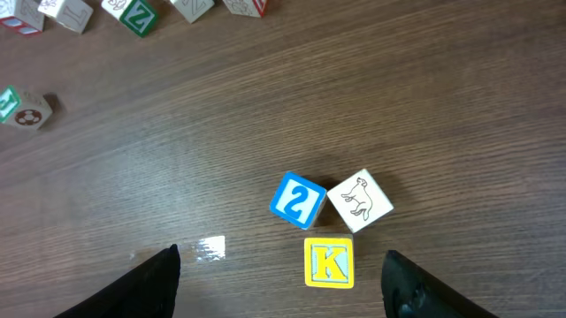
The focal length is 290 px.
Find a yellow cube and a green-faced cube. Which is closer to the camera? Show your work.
Yellow cube: pixel (329, 251), depth: about 17.2 cm
Green-faced cube: pixel (26, 111), depth: about 28.0 cm
Depths: 17.2 < 28.0
Closer: yellow cube
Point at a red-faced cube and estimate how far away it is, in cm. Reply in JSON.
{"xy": [20, 17], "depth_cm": 30.5}
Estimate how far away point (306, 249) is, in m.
0.176
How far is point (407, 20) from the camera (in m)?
0.218
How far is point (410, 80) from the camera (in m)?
0.209
